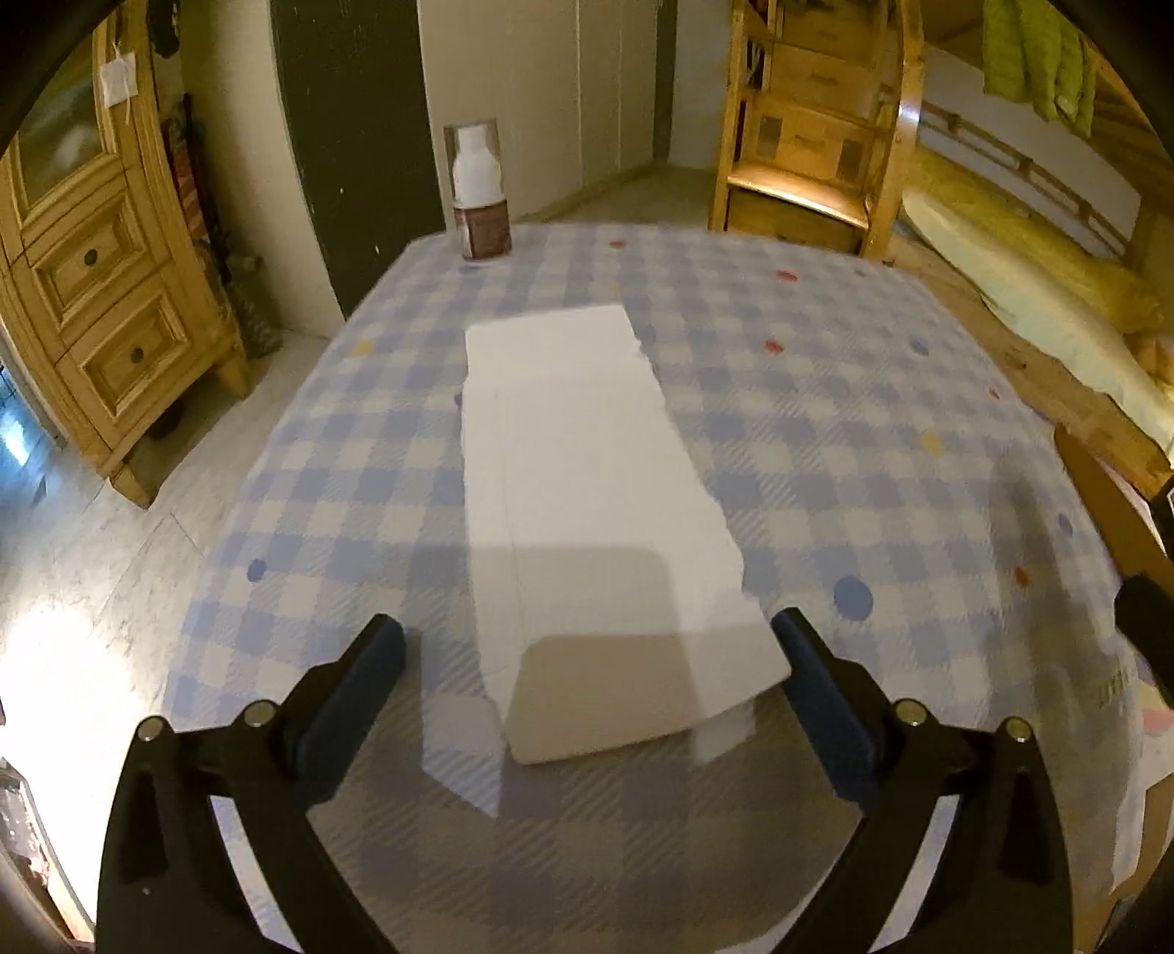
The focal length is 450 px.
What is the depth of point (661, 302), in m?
0.220
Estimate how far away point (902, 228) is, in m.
0.789
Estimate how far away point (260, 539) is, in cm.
13.5
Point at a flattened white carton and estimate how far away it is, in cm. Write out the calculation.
Location: (587, 507)
Edge pixels: (469, 575), (698, 476)
Size in the image = sqrt((698 - 469)**2 + (575 - 476)**2) = 249 px
Actual size ~ 8.0 cm
Distance from the camera = focal length * actual size / size in the image = 450 * 8.0 / 249 = 14.5 cm
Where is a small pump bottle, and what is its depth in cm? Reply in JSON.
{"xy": [480, 199], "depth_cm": 22.1}
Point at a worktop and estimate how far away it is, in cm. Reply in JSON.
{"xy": [844, 456], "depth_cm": 15.4}
